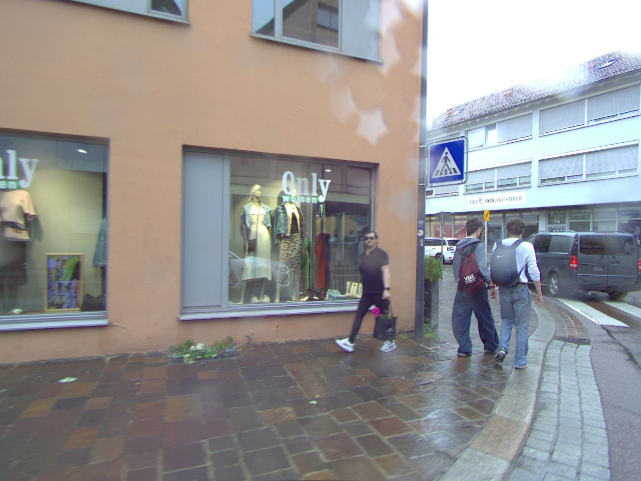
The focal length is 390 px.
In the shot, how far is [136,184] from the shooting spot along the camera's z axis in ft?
16.3

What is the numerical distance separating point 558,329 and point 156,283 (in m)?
6.77

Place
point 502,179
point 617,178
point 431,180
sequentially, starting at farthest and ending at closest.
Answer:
point 502,179 > point 617,178 > point 431,180

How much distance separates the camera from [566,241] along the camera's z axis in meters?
10.9

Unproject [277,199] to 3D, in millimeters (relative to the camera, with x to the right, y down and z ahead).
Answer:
(-713, -654, 6589)

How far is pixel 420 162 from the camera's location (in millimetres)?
6181

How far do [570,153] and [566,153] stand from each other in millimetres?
177

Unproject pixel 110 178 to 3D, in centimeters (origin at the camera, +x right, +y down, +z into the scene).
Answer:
(-261, -74, 488)

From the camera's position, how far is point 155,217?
5.11m

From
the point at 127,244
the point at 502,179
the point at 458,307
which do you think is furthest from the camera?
the point at 502,179

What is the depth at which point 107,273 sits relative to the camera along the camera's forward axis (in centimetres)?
489

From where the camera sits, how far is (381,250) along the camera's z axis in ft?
17.4

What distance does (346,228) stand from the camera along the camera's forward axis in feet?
24.2

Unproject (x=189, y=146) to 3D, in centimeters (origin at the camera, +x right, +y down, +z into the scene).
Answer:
(-178, -123, 534)

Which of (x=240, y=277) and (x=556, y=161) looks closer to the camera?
(x=240, y=277)

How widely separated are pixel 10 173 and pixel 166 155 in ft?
6.20

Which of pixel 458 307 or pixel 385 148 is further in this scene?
pixel 385 148

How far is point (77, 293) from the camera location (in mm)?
5260

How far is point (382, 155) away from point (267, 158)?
6.05ft

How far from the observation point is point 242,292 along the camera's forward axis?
6.26m

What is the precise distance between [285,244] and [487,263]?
3.03 metres

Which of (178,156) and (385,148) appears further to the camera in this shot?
(385,148)

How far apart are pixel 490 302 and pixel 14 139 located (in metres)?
6.43
